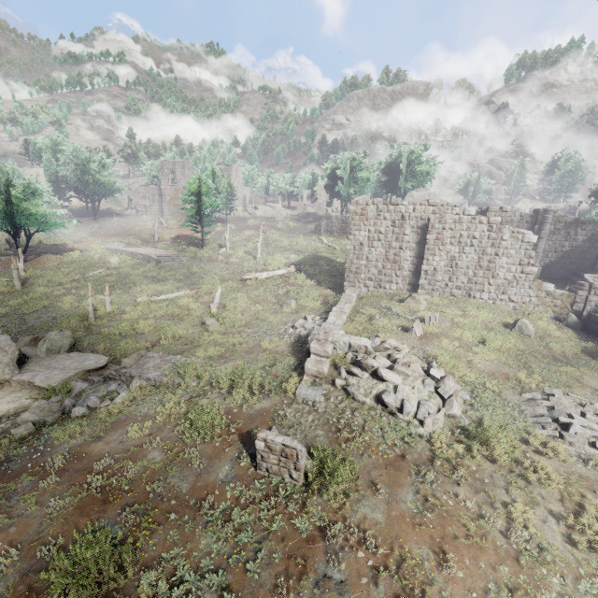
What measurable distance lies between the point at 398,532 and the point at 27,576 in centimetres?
778

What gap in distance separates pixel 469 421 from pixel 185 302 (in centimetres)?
1738

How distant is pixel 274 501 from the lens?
7.55m

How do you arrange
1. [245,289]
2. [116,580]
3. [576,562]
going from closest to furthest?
[116,580] → [576,562] → [245,289]

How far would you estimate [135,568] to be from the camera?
243 inches

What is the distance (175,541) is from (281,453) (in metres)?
2.90

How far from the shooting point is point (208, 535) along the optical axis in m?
6.75

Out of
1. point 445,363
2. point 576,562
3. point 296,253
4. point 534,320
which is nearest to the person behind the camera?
point 576,562

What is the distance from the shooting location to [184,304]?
20125 millimetres

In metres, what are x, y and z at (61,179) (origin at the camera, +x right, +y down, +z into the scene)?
(-51.10, -25.60, 64.25)

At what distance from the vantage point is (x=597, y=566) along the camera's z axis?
6742 millimetres

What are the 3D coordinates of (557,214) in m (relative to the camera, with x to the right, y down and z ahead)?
(21.18, -6.93, 24.52)

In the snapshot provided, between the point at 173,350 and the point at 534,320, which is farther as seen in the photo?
the point at 534,320

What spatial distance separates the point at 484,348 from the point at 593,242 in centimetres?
1982

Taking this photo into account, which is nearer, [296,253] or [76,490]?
[76,490]

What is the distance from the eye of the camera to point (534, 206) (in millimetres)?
62281

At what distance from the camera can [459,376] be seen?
12375mm

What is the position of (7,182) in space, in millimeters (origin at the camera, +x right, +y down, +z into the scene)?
(-31089, -12426, 31938)

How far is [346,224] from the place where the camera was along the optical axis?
136ft

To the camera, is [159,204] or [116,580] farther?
[159,204]

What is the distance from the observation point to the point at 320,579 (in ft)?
20.3

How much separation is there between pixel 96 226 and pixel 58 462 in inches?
2250

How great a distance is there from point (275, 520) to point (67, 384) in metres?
9.47
